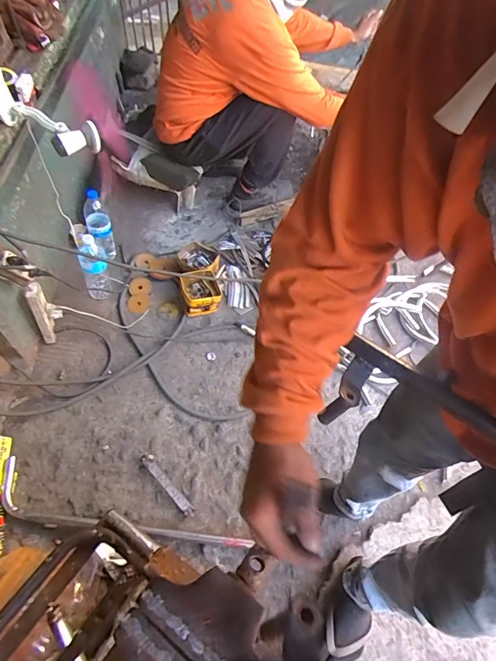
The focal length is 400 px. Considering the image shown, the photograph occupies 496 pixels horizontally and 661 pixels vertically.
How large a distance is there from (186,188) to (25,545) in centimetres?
118.9

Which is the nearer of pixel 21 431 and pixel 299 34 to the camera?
pixel 21 431

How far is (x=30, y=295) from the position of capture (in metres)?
1.028

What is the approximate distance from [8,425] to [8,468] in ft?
0.362

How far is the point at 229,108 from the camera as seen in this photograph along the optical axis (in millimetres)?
1240

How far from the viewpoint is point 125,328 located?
1.215 m

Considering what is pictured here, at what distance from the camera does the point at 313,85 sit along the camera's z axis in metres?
1.185

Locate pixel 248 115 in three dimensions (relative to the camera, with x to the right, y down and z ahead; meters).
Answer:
(0.000, -0.679, 1.253)

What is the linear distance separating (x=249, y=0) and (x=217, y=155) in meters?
0.418

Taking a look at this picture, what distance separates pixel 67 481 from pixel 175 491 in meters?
0.274

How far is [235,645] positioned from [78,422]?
0.855m

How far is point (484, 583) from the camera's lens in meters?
0.490

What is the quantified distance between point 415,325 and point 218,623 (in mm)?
1165

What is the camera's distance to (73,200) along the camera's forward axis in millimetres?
1354

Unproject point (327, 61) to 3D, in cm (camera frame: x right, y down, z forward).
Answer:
(39.4, -133.4, 197.9)

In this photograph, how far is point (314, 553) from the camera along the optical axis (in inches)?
14.51

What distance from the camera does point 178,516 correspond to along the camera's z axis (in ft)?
3.302

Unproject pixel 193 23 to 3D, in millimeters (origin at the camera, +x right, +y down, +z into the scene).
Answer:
(-149, -837, 1082)

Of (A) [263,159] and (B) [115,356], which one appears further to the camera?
(A) [263,159]

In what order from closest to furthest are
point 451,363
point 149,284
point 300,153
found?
1. point 451,363
2. point 149,284
3. point 300,153

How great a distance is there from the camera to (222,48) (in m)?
1.053

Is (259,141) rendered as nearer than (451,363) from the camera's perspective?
No

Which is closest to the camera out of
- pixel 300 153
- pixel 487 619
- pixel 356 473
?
pixel 487 619
